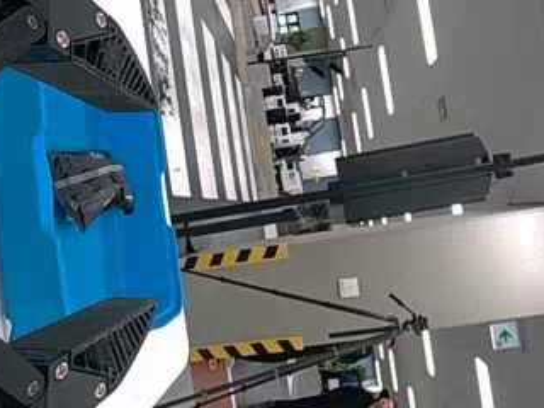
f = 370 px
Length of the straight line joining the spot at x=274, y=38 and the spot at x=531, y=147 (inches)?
264.4
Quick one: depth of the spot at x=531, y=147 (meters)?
2.738
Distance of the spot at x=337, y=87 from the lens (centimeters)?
791.4
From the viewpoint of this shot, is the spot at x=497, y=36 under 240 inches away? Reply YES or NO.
YES
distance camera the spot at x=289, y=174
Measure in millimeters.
8182
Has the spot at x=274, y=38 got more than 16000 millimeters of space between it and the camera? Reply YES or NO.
NO
